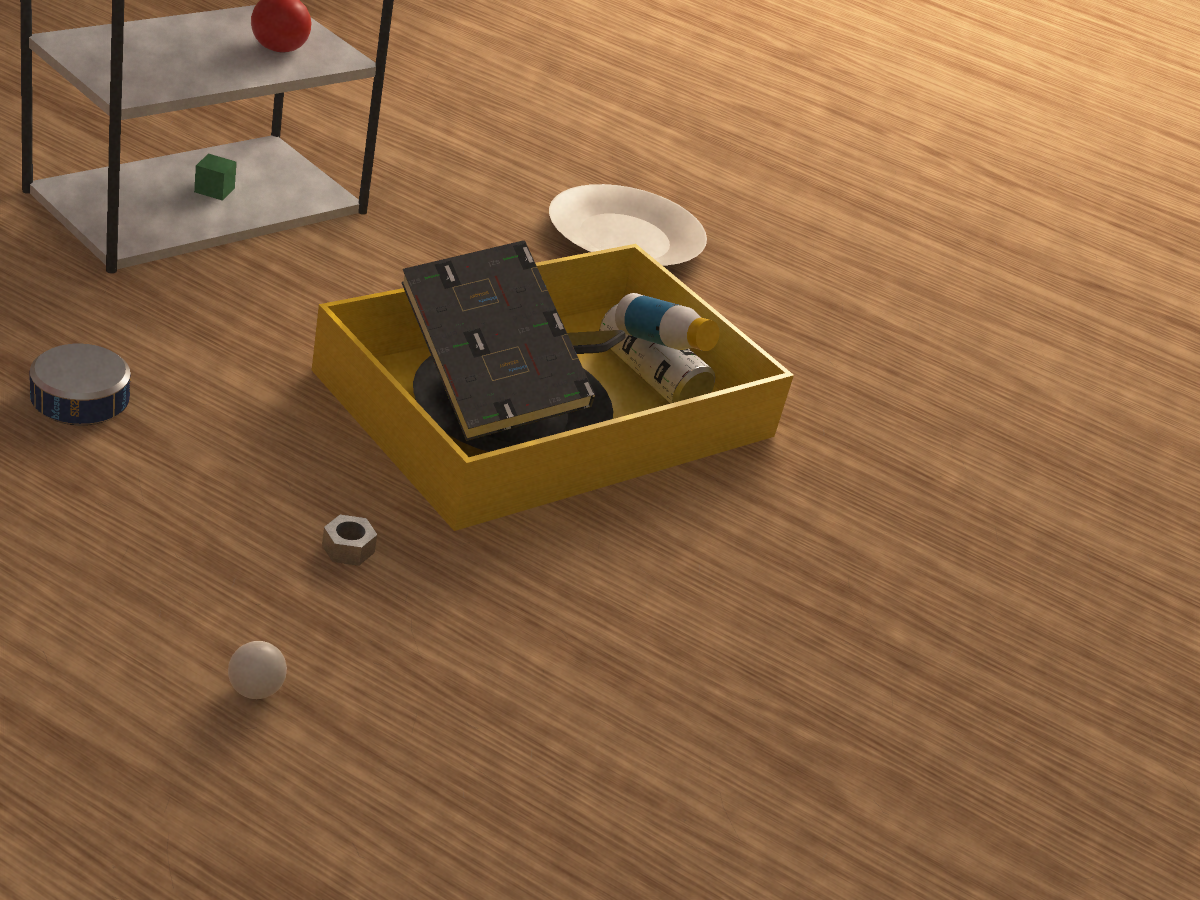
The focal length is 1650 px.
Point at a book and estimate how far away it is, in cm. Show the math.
Location: (496, 339)
Opposite edges: (434, 363), (557, 313)
Apparent size = √((557 − 434)² + (363 − 313)²) = 133 px
Physical size ≈ 12.7 cm
Depth = focal length × physical size / apparent size = 1650 × 12.7 / 133 = 157.6 cm
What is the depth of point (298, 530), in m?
1.392
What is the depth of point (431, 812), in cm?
117.4
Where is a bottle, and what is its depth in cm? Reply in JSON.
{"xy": [665, 323], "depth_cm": 157.9}
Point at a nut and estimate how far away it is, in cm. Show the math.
Location: (349, 540)
Opposite edges: (323, 536), (375, 543)
Apparent size = √((375 − 323)² + (543 − 536)²) = 52 px
Physical size ≈ 4.3 cm
Depth = focal length × physical size / apparent size = 1650 × 4.3 / 52 = 136.4 cm
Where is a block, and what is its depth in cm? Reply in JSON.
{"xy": [215, 177], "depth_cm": 177.4}
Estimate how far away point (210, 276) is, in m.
1.682
